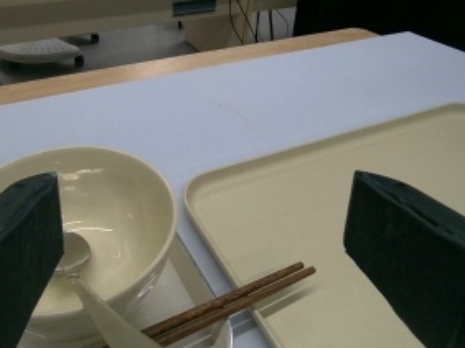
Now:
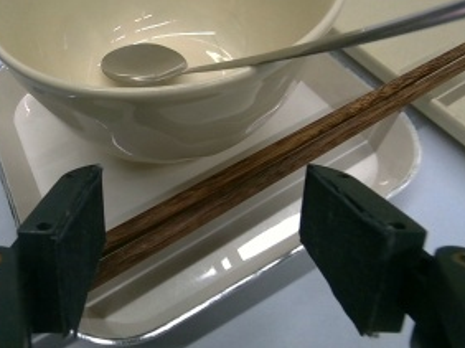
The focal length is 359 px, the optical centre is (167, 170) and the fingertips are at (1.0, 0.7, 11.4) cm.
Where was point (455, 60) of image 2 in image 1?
[272, 282]
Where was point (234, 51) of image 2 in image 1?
[125, 246]
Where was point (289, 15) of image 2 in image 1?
[157, 225]
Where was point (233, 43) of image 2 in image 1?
[125, 240]
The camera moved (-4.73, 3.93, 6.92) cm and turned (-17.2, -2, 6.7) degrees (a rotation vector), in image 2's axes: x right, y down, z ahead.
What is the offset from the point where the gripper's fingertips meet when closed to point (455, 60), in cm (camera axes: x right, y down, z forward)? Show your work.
In image 1: (272, 282)
Lens distortion: small
With the camera's turn undone = (272, 282) rotated by (17.2, 2, -6.7) degrees = (287, 158)
Disparity in x = 287 - 455 = -168 px
Pixels from centre = 287 - 167 = 120 px
Depth = (focal length * move right - pixels from centre * move ahead) / disparity = (359 * (-4.73) - 120 * 6.92) / (-168) = (-1698.07 - 830.4) / (-168) = -2528.47 / (-168) = 15.1 cm
Right of the camera: about 12.3 cm
Down from the camera: about -4.7 cm
Offset = (right, down, depth) - fingertips = (12.3, -4.7, 15.1) - (1.0, 0.7, 11.4) = (11.3, -5.4, 3.7) cm
If I closed now, would that point be between the fingertips? no
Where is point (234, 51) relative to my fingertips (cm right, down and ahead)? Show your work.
In image 1: (125, 246)
Lens distortion: small
With the camera's turn undone = (125, 246) rotated by (17.2, 2, -6.7) degrees = (141, 141)
Disparity in x = 141 - 234 = -93 px
Pixels from centre = 141 - 167 = -26 px
Depth = (focal length * move right - pixels from centre * move ahead) / disparity = (359 * (-4.73) - (-26) * 6.92) / (-93) = (-1698.07 - (-179.92)) / (-93) = -1518.15 / (-93) = 16.3 cm
Right of the camera = (x - centre x) * depth / focal length = (234 - 167) * 16.3 / 359 = 3.0 cm
Down from the camera = (y - centre y) * depth / focal length = (51 - 170) * 16.3 / 359 = -5.4 cm
Offset = (right, down, depth) - fingertips = (3.0, -5.4, 16.3) - (1.0, 0.7, 11.4) = (2.0, -6.1, 4.9) cm
If I closed now, would that point be between the fingertips? no
